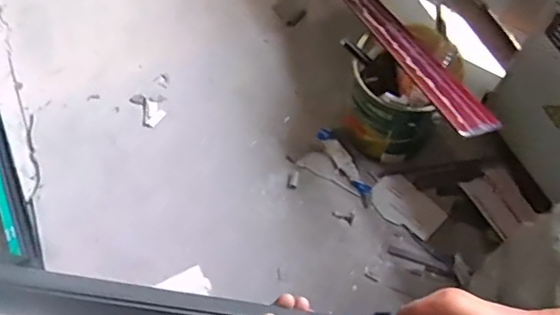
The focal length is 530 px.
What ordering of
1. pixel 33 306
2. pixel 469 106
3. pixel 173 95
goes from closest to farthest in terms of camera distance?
pixel 33 306 < pixel 469 106 < pixel 173 95

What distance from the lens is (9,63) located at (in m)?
1.923

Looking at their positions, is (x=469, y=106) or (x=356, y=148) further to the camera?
(x=356, y=148)

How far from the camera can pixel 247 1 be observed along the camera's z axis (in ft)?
6.690

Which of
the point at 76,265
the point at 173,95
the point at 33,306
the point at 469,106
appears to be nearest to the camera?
the point at 33,306

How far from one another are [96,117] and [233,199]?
0.562m

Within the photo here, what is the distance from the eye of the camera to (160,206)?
5.266ft

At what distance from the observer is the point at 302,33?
2.015 metres

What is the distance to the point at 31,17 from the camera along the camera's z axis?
2.058m

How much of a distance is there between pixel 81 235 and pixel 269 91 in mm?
769

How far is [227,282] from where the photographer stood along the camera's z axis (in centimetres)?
149.0

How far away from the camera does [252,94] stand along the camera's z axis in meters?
1.842

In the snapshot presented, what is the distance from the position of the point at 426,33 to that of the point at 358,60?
0.701ft

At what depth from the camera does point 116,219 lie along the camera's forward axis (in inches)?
62.46

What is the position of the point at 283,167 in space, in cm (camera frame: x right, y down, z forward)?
(1.1, 3.2, 169.2)

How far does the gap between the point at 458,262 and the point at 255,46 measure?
3.381 ft

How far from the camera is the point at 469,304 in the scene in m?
0.447

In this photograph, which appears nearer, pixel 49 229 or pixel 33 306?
pixel 33 306

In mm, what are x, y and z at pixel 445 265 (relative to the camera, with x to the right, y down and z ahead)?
(467, 305, 1485)

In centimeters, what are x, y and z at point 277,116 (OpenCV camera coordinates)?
(-0.8, -13.6, 175.1)

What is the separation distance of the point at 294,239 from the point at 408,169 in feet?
1.377

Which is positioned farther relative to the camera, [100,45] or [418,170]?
[100,45]

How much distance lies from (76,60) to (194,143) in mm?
584
